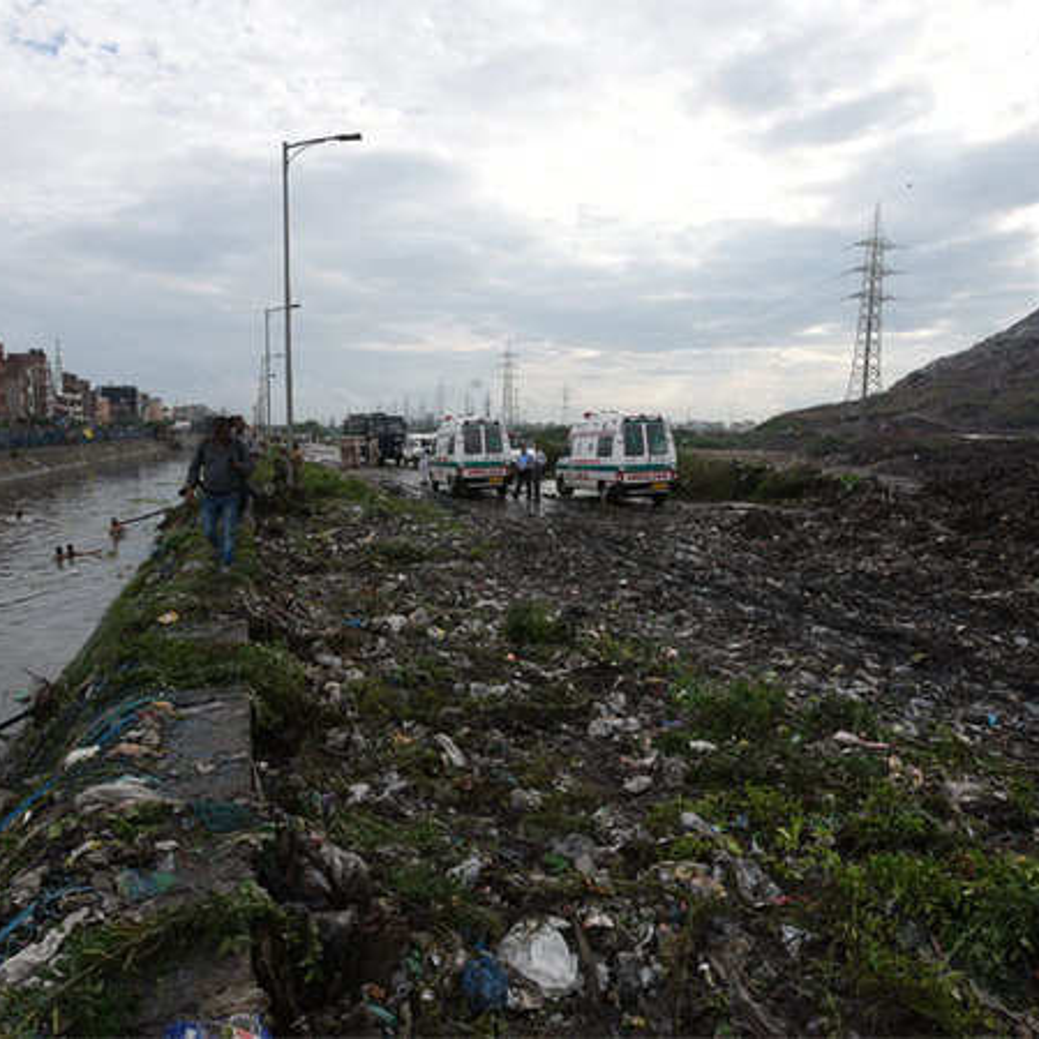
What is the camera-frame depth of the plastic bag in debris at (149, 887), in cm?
311.7
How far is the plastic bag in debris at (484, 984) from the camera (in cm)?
306.1
